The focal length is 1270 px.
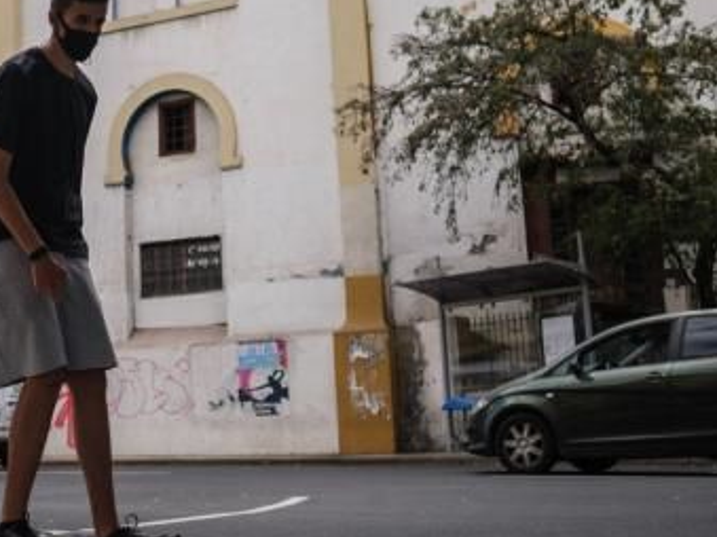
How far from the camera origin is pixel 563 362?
41.9ft

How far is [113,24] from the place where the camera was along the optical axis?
2322 cm

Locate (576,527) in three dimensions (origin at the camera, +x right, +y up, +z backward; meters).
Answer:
(1.08, -1.30, -6.67)

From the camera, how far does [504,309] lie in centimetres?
1879

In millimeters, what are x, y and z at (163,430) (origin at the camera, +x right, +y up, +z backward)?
(-3348, -2772, -21773)

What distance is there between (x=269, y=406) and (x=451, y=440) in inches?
129

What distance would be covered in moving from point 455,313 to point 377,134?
299 centimetres

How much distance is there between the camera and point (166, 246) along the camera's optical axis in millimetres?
22529

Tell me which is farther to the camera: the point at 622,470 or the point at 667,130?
the point at 667,130

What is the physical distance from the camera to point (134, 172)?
22905 mm

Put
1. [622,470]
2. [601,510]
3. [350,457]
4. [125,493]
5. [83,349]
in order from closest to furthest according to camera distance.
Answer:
1. [83,349]
2. [601,510]
3. [125,493]
4. [622,470]
5. [350,457]

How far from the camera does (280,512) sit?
26.8ft

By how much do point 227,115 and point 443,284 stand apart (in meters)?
5.91

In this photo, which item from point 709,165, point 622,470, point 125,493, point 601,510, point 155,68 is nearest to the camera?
point 601,510

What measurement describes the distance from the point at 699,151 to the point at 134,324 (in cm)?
1068

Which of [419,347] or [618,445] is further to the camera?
[419,347]

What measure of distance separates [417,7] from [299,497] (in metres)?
12.6

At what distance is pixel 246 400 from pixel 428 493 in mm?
11262

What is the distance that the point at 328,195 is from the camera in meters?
20.8

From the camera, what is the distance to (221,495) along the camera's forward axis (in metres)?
10.4

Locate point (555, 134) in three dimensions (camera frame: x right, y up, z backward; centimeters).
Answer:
(267, 185, -1761)

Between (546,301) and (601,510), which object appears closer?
(601,510)
